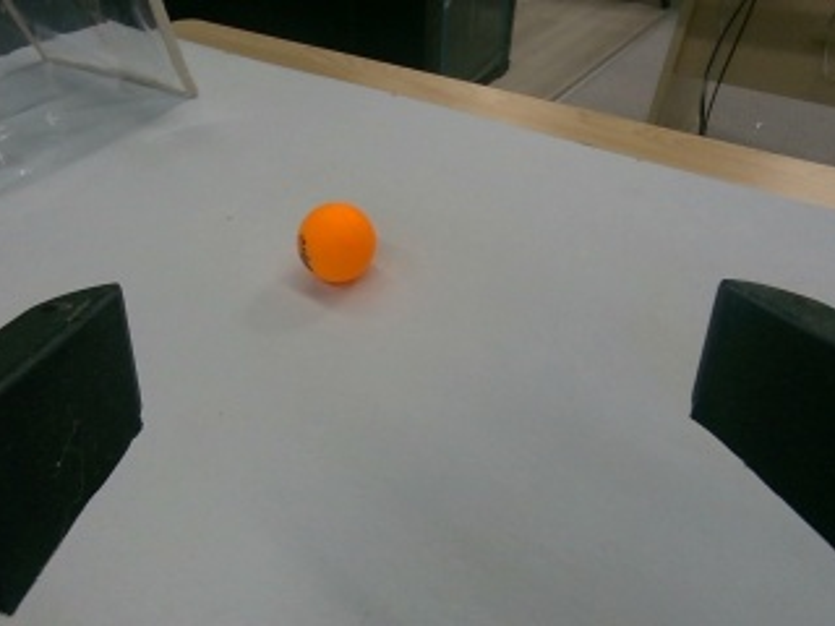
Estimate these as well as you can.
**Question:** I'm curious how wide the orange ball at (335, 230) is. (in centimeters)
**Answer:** 3.8 centimeters.

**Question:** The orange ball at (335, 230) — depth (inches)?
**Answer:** 10.8 inches.

